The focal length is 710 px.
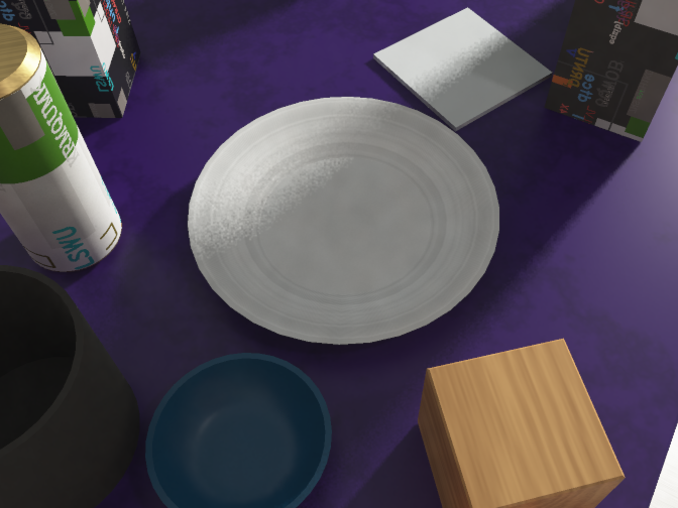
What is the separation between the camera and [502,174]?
441 mm

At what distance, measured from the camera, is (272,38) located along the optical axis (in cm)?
51.9

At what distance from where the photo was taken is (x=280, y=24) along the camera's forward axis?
1.731ft

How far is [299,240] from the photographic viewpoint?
41.2cm

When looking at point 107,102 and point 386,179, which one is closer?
point 386,179

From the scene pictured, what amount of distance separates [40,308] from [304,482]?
14.4 centimetres

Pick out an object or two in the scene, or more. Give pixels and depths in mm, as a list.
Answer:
- bowl [239, 435]: 347 mm
- plate [343, 220]: 419 mm
- can [21, 142]: 323 mm
- tile [462, 68]: 492 mm

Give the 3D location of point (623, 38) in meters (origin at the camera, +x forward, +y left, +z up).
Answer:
(0.405, -0.166, 0.126)

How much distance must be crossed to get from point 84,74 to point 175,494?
266 millimetres

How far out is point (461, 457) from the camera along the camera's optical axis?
0.278m

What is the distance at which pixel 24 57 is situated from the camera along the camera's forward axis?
31.0 centimetres

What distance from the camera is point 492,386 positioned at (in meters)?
0.294

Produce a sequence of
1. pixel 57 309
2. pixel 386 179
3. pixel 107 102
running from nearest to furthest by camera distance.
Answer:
pixel 57 309
pixel 386 179
pixel 107 102

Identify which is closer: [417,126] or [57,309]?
[57,309]

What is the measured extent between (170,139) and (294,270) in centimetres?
13.5

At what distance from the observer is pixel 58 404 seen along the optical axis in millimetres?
272

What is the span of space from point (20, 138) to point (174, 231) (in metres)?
0.117

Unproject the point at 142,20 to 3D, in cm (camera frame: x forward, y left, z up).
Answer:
(53.3, 14.5, 17.3)
